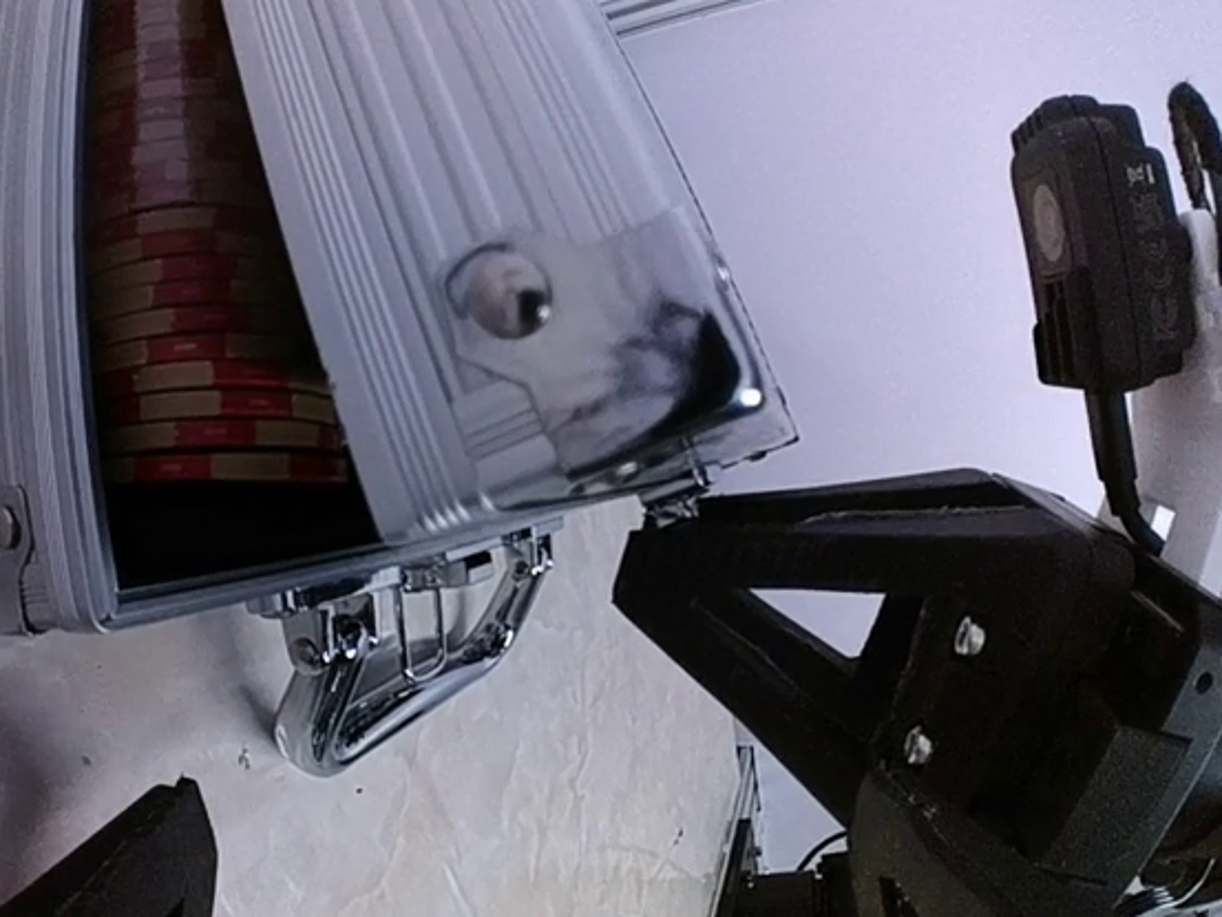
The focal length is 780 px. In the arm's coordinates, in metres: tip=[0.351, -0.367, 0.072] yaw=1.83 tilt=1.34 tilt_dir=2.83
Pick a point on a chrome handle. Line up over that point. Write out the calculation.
Chrome handle: pixel (348, 703)
Where the gripper would land: (186, 817)
Error right in the image ~ 0.019 m
Error up in the image ~ 0.024 m
Image right, in the arm's axes = (cos(yaw), sin(yaw)) = (cos(1.83), sin(1.83)) = (-0.256, 0.967)
Image up, in the arm's axes = (-sin(yaw), cos(yaw)) = (-0.967, -0.256)
Move = error right * image right + error up * image up = 0.019 * (-0.256, 0.967) + 0.024 * (-0.967, -0.256) = (-0.028, 0.012) m
Target = tip + move = (0.351, -0.367) + (-0.028, 0.012) = (0.323, -0.355) m
Distance to move = sqrt((-0.028)**2 + 0.012**2) = 0.030 m
Lined up already (within 0.02 m)? 0.030 >= 0.02, so no
